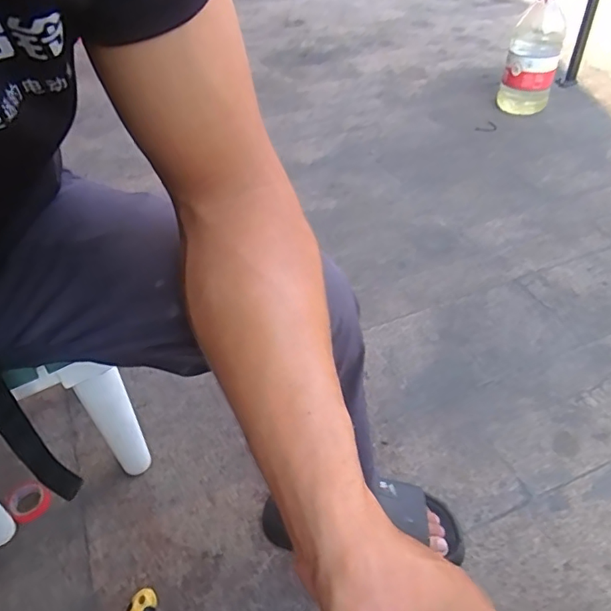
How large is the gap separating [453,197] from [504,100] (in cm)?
50.3

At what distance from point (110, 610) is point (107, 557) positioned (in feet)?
0.22

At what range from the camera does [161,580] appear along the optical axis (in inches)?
25.35

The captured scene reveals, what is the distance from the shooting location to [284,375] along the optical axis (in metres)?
0.27

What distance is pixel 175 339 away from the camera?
1.271 feet

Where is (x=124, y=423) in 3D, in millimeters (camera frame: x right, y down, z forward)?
(-239, 156, 671)

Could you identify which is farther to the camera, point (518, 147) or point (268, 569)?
point (518, 147)

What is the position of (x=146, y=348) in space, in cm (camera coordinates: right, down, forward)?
(-12.7, 3.4, 40.9)

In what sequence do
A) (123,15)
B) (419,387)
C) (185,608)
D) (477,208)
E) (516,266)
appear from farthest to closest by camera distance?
(477,208)
(516,266)
(419,387)
(185,608)
(123,15)

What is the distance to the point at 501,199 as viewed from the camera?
129.3 centimetres

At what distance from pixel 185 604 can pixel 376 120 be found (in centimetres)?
137.7

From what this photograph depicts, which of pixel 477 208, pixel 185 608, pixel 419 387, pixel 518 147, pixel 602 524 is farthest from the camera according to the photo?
pixel 518 147

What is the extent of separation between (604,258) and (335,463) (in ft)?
3.57

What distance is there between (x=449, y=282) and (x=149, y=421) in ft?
2.11

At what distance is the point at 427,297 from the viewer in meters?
1.02

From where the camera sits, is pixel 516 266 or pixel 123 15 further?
pixel 516 266

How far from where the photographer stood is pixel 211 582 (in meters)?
0.64

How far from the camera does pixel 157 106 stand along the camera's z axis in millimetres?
265

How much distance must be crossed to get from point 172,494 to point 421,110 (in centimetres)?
142.6

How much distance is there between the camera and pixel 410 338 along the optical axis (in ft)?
3.12

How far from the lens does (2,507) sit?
673mm

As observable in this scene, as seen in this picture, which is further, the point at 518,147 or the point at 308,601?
the point at 518,147

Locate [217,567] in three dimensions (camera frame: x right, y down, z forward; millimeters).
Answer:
(-115, 343, 657)
